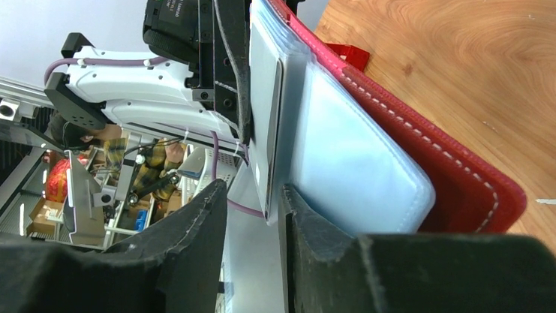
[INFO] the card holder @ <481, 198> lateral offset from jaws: right 0.058 meters
